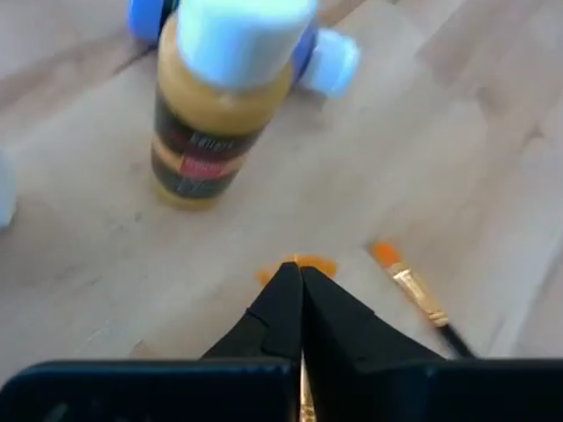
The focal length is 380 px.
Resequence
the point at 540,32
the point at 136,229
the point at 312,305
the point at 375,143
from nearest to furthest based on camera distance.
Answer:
the point at 312,305, the point at 136,229, the point at 375,143, the point at 540,32

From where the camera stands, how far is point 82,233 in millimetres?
136

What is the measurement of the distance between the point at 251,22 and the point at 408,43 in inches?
7.70

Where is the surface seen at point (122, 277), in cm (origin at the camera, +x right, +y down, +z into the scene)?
(-5.8, 2.4, 13.6)

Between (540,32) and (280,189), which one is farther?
(540,32)

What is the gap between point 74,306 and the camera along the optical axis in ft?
0.419

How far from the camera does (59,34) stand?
0.513 ft

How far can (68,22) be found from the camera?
16.0 centimetres

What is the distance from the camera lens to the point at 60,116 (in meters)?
0.146

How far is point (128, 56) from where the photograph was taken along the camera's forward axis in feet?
0.540

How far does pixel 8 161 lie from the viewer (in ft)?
0.426

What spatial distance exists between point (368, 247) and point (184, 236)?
8.4 centimetres

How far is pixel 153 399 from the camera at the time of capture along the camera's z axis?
3.5 centimetres

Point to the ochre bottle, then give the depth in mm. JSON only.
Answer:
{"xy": [214, 111], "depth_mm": 90}

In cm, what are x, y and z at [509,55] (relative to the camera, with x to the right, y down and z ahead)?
(15.5, -10.6, 26.5)

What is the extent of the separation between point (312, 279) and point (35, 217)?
104 mm

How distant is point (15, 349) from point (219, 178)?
0.087 meters

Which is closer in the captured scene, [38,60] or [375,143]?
[38,60]
